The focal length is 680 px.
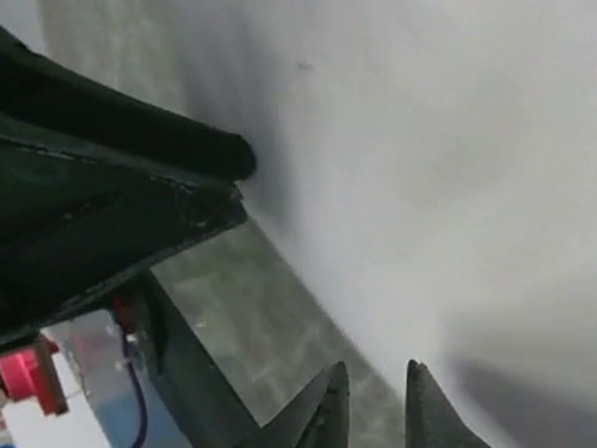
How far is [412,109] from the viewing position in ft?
0.55

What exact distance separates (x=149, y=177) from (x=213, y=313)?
17.8 centimetres

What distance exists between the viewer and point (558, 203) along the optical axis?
0.14 meters

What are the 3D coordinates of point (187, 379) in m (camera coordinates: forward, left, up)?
(0.460, 0.073, -0.104)

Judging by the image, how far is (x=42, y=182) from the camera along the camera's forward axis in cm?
20.4

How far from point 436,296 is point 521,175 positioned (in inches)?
2.06

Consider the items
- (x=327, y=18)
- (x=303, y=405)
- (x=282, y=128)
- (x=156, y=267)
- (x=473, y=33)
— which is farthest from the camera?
(x=156, y=267)

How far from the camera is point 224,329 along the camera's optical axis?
36.6cm

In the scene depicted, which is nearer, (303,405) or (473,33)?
(303,405)

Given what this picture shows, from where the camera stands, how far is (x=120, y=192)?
207mm

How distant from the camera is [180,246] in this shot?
216mm

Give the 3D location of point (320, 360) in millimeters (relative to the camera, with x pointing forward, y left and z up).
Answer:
(266, -9, -54)

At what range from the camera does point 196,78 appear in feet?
0.96

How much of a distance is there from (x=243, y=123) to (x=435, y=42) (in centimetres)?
12.2

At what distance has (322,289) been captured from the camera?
0.806ft

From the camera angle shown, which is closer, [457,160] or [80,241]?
[457,160]

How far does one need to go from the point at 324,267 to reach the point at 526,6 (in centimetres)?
13.0

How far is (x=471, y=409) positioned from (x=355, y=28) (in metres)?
0.11

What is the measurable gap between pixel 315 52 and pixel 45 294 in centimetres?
10.9

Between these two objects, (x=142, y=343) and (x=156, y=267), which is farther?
(x=142, y=343)

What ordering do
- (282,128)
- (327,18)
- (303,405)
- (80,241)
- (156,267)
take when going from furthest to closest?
1. (156,267)
2. (282,128)
3. (80,241)
4. (327,18)
5. (303,405)

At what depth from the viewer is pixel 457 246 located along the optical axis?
0.17 metres

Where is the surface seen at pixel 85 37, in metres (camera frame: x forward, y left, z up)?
(0.433, 0.123, 0.108)
